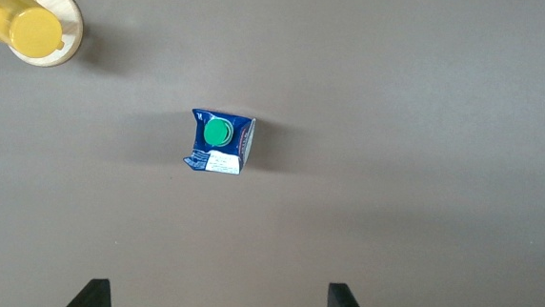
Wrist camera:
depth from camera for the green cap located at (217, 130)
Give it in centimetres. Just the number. 42
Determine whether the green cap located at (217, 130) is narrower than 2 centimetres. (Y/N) N
